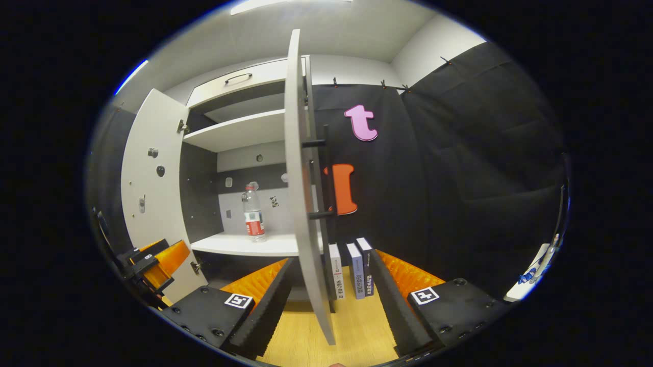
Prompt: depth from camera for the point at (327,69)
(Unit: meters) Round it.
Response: 1.29 m

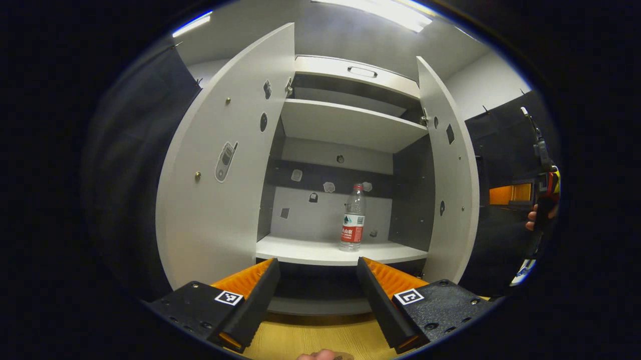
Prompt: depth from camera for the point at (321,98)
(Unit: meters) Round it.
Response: 0.55 m

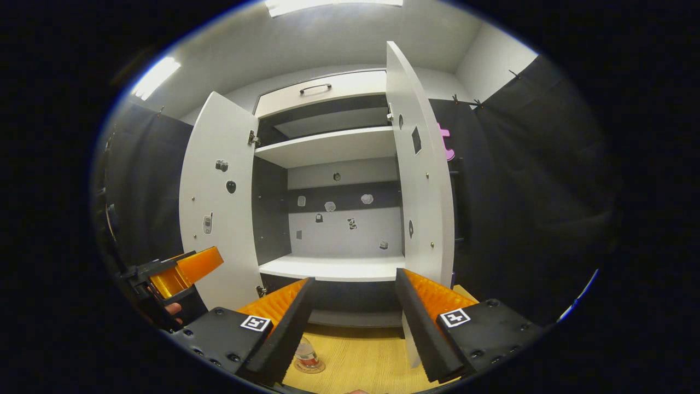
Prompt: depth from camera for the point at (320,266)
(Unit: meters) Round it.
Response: 0.56 m

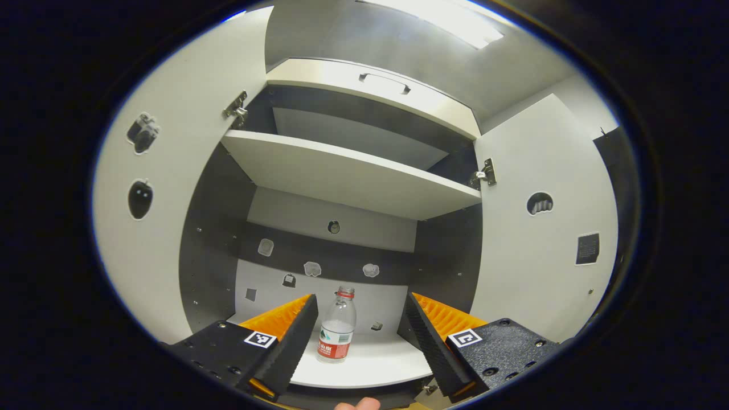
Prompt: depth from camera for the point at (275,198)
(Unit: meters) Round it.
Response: 0.44 m

